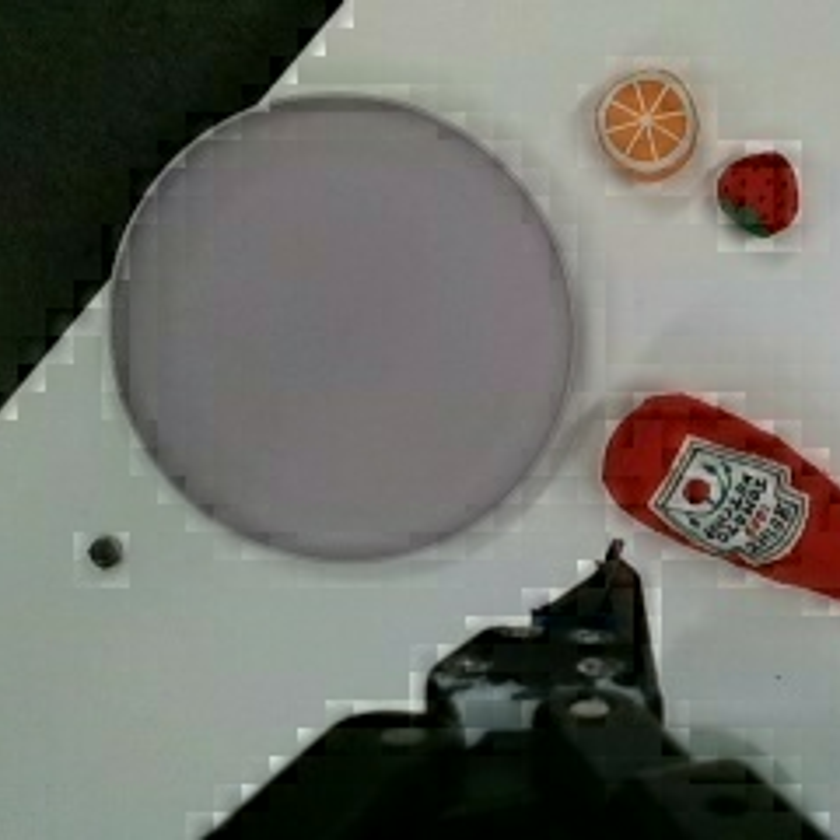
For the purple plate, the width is 23.3 centimeters.
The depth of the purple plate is 56.4 centimeters.
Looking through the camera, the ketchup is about 53.9 centimeters away.
